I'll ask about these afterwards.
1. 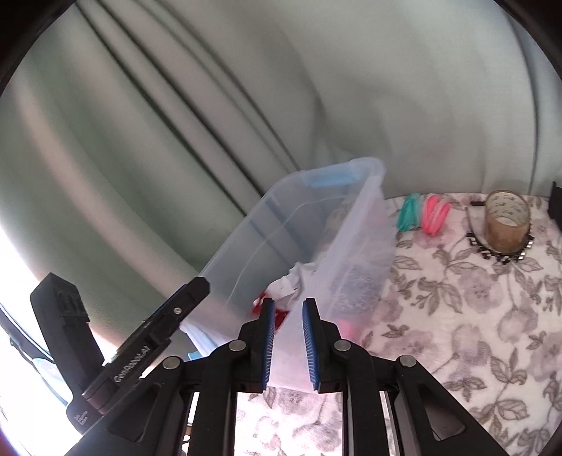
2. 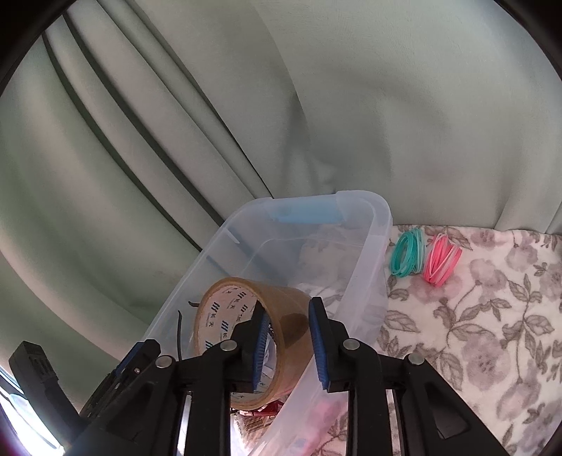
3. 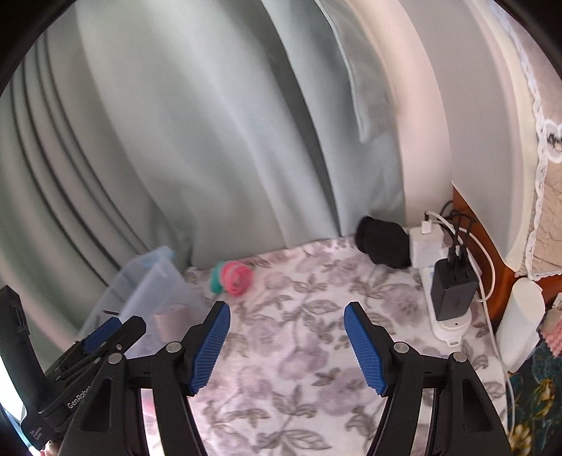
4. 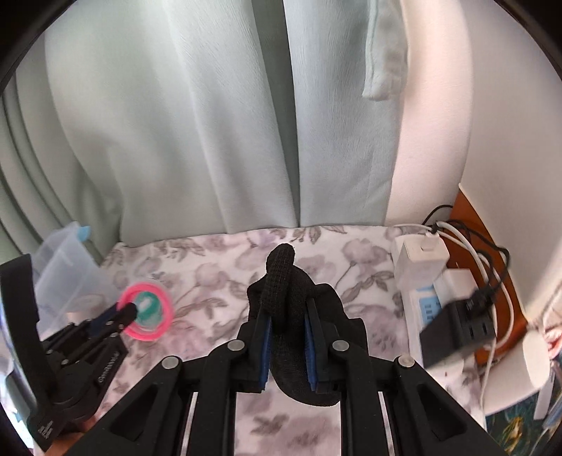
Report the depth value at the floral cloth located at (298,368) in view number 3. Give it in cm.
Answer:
25.2 cm.
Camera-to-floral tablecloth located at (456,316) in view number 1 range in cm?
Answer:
19.8 cm.
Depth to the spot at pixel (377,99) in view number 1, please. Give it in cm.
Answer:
25.6 cm.
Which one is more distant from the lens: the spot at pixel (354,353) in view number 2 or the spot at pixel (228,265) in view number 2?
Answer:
The spot at pixel (228,265) in view number 2.
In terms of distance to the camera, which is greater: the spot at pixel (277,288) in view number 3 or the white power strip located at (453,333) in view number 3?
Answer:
The spot at pixel (277,288) in view number 3.
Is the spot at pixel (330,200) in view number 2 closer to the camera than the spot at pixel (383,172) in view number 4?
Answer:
Yes.
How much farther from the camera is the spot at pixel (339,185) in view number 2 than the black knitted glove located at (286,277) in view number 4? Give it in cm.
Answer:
23.6 cm.
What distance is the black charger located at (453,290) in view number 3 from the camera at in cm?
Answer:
15.4 cm.
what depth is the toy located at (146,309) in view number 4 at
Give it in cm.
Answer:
18.0 cm.
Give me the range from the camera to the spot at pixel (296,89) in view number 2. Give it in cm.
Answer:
21.7 cm.
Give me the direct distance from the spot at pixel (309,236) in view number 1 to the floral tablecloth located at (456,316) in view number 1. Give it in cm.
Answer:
30.6 cm.
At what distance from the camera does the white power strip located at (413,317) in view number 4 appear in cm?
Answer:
17.7 cm.
